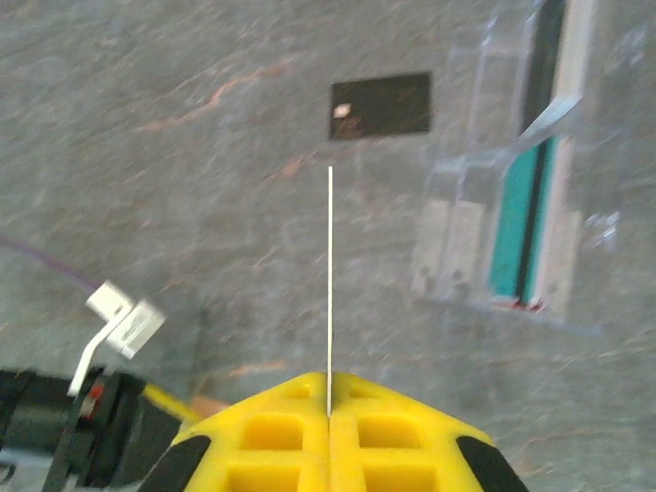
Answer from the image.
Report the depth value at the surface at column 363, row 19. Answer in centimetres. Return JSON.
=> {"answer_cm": 35.0}
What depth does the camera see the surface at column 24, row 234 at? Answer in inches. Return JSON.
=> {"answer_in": 17.5}
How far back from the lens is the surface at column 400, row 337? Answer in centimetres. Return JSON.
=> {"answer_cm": 30.5}
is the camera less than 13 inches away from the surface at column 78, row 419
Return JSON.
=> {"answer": true}
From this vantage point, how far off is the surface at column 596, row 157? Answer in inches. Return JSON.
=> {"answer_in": 11.0}
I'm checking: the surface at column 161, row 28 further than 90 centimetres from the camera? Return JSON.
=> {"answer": false}
